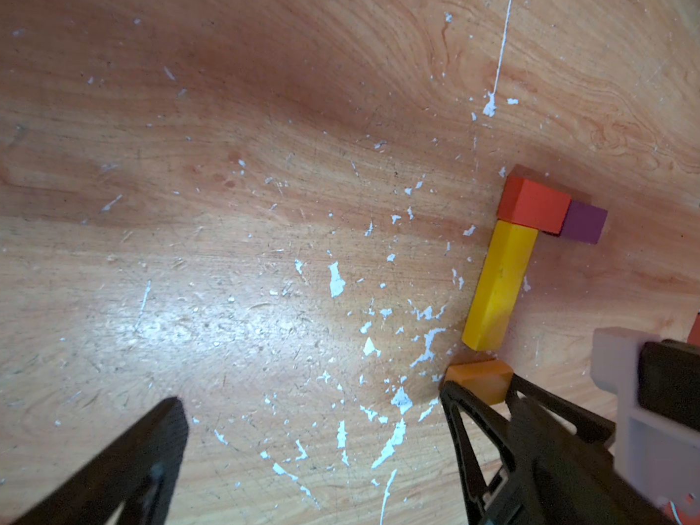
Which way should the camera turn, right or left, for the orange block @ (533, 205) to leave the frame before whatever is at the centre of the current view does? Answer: left
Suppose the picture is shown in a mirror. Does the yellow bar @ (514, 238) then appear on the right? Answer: no
